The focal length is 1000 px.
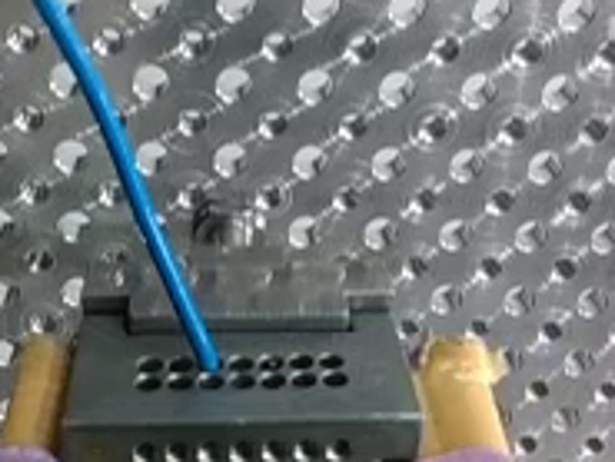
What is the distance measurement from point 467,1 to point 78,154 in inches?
3.99

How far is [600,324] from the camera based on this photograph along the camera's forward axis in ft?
0.94

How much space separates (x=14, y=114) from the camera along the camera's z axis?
240 mm

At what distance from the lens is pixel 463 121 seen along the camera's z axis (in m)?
0.25

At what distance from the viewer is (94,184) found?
0.25 m

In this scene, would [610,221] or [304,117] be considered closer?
[304,117]

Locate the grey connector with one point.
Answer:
(244, 420)

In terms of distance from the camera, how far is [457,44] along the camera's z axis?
24.3 cm

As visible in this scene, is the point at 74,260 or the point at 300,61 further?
the point at 74,260

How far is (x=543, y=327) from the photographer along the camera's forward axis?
0.938ft

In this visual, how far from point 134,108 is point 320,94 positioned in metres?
0.05

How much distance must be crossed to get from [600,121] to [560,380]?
80mm

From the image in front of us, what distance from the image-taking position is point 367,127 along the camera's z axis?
25.0 centimetres

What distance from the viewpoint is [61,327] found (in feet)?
0.89

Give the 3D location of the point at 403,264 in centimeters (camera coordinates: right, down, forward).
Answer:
(2.6, 0.9, 27.0)

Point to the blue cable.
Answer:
(84, 81)

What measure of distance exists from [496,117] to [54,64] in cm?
10.9

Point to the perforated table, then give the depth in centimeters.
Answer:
(613, 51), 24.7 centimeters

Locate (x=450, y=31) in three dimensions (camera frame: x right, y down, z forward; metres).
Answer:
(0.034, -0.047, 0.240)
